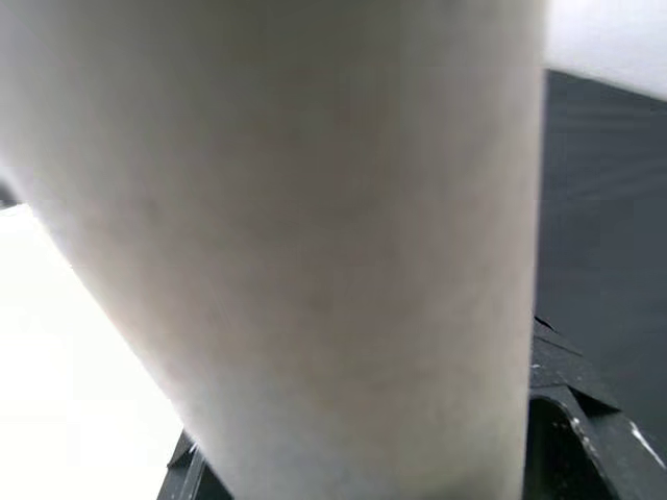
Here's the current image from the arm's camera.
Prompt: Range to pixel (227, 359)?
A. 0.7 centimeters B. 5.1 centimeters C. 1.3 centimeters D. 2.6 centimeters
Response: B

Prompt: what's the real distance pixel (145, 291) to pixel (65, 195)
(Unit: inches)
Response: 0.5 inches

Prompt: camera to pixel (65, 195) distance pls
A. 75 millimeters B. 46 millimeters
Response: B

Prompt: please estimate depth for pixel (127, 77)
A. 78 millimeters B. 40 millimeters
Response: B

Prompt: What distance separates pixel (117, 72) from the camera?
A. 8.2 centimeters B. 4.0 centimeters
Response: B

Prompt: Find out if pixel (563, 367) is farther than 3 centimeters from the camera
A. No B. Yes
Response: B

